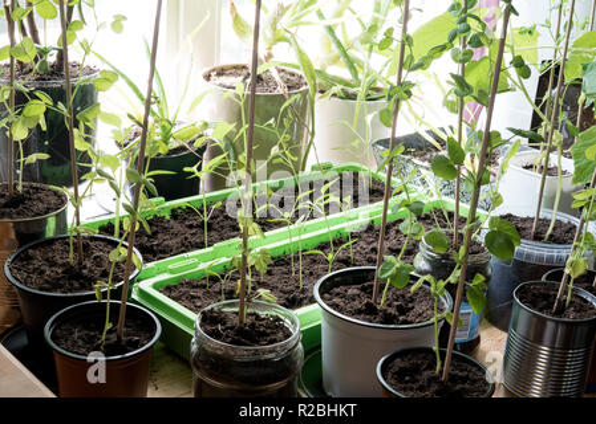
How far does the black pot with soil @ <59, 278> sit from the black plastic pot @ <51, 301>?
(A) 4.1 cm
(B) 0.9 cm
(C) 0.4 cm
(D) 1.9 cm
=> A
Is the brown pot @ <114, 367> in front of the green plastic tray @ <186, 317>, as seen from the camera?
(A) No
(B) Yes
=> B
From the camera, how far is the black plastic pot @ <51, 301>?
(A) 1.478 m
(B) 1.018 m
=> B
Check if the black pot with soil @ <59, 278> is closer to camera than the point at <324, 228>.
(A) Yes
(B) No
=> A
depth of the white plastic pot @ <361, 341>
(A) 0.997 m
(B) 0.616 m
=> A
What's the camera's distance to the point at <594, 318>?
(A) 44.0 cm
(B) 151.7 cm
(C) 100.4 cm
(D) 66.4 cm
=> C
